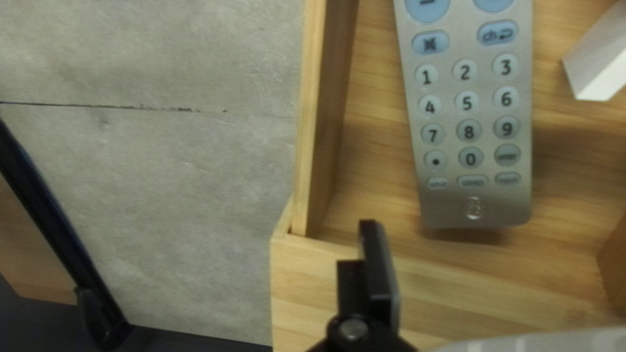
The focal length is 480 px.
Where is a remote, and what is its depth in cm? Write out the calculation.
Pixel: (465, 22)
Opposite edges: (406, 106), (530, 106)
Span in the image = 530 - 406 = 124 px
True span ≈ 4.9 cm
Depth = focal length · true span / span in the image = 480 · 4.9 / 124 = 19.0 cm
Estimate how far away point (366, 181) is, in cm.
25.5
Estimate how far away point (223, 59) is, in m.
0.333
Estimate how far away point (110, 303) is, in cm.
58.5
